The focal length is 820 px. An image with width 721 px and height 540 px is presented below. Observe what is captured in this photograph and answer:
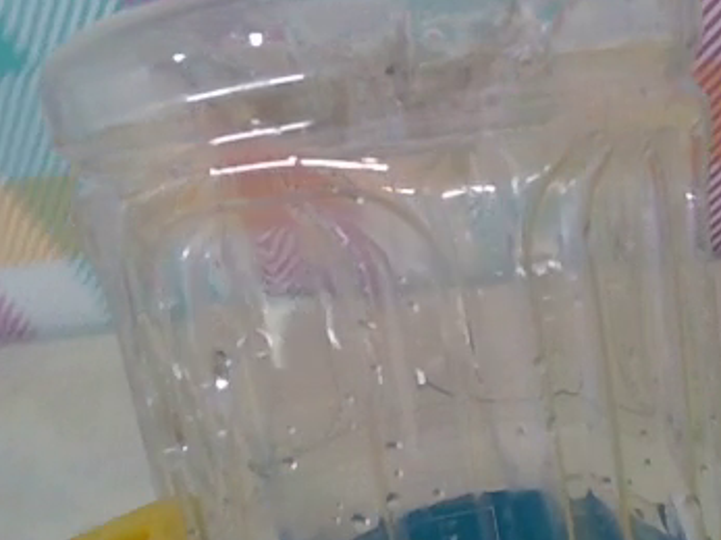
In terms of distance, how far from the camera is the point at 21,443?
2.325ft

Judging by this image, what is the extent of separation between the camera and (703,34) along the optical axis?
1.600 ft

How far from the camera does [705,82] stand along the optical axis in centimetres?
51.3

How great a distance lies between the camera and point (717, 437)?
49.0 cm

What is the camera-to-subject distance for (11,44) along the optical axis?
1.877ft

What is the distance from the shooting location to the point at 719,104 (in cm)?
52.3

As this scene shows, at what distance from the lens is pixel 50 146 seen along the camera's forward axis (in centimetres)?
63.6

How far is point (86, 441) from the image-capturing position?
687 millimetres
